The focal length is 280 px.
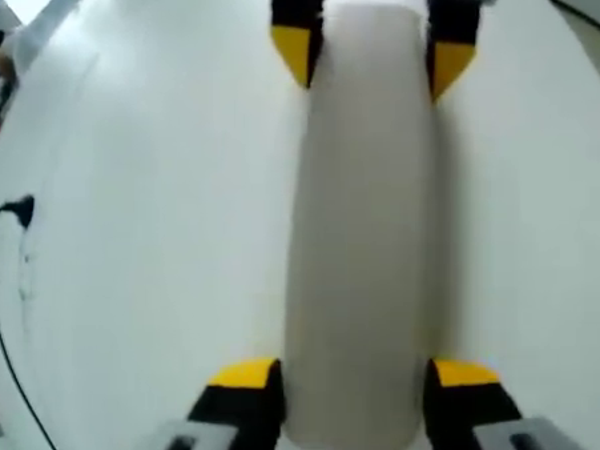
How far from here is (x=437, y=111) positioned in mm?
136

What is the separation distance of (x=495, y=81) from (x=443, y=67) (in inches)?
2.47

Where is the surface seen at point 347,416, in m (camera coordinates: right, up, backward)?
(0.015, -0.073, -0.088)

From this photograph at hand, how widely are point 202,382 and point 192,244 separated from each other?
0.249 feet

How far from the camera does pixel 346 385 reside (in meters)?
0.090

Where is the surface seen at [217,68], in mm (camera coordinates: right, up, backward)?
(-65, 113, -175)

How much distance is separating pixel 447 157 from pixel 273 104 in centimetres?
10.4

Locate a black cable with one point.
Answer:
[20,209]

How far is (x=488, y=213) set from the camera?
0.118m

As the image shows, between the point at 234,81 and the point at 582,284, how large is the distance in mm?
255

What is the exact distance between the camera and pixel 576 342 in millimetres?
89

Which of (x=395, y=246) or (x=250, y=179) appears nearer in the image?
(x=395, y=246)

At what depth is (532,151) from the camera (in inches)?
4.68

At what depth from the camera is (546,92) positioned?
0.407ft

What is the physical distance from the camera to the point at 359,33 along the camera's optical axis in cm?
11.5

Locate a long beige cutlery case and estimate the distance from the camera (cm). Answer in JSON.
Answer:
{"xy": [361, 229], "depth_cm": 9.8}

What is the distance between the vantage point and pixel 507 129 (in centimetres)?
12.5

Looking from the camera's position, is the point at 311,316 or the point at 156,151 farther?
the point at 156,151

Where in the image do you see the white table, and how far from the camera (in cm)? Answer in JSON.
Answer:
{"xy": [148, 216], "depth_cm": 15.7}
